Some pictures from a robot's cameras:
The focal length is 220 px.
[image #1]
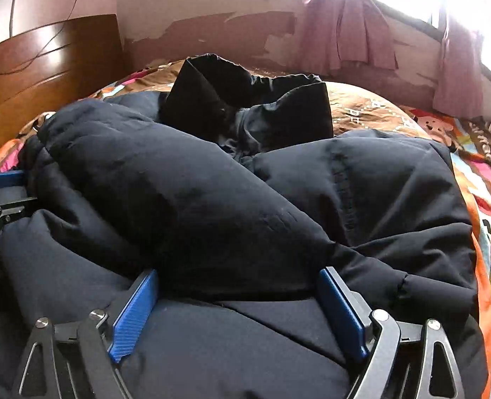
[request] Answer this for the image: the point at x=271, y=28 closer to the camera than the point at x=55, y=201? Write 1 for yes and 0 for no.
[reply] 0
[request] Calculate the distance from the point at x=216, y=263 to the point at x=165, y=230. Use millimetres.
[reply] About 29 mm.
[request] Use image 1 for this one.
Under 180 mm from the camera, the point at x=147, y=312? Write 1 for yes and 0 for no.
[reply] 1
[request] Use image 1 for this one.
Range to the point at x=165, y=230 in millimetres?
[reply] About 100 mm.
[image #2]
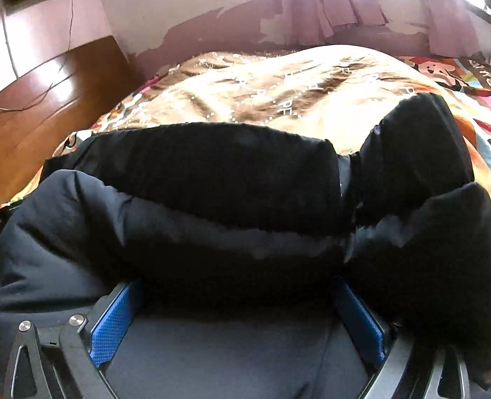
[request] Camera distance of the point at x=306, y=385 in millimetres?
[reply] About 61 mm.
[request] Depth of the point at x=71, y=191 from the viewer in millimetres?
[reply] About 95 mm.
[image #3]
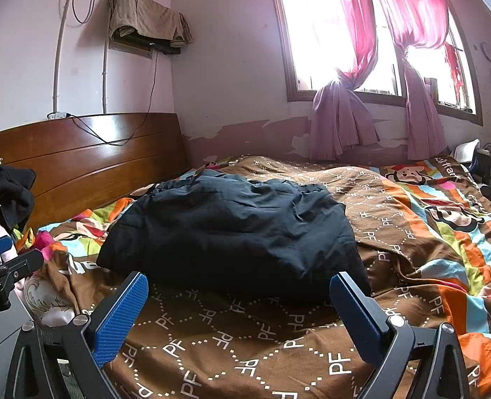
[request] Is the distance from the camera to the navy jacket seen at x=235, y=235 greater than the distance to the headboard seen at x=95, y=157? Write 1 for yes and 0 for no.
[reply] 0
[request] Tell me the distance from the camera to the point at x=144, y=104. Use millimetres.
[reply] About 1324 mm.
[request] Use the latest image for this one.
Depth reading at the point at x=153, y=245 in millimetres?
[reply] About 371 mm.
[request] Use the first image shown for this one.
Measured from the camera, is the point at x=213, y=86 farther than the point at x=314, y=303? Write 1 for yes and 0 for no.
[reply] 1
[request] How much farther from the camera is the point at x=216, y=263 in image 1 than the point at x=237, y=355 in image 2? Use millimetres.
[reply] 21 mm.
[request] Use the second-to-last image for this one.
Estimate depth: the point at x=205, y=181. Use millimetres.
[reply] About 95 mm.
